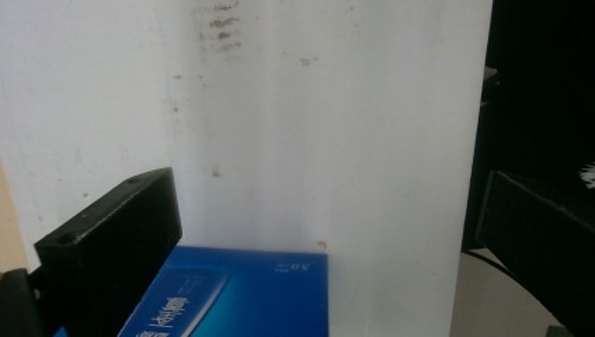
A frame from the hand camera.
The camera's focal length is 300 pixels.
how far point (247,45) from point (55,150)
In inches, please. Digits only. Answer: 9.5
Looking at this photo, what's the depth of point (128,69)? In inches, please. Digits only. Answer: 11.8
farther from camera: point (55,150) than point (247,45)? Yes or no? Answer: yes
Which is further into the scene, point (20,238) or point (157,315)? Answer: point (20,238)
What's the as-the-crow-flies distance from point (237,232) to point (128,69)? In inches, please. Digits only. Answer: 7.9
